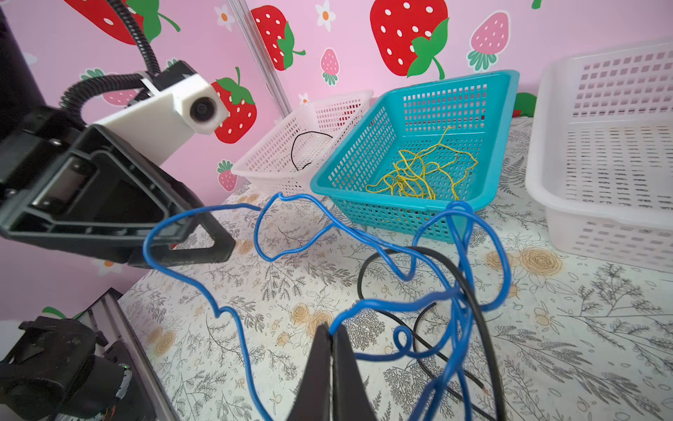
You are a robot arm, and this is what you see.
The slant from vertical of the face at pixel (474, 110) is 10°.
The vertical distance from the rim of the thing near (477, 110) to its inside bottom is 4 inches.
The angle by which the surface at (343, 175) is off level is 77°.
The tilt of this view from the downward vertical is 52°.
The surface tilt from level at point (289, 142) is 79°.
